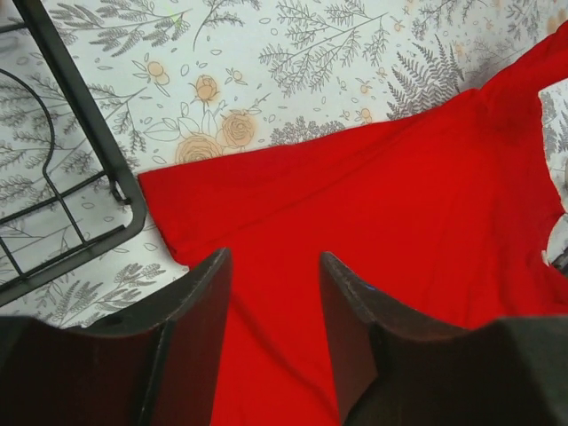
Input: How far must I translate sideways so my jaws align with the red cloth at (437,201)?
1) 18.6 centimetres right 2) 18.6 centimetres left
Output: 1)
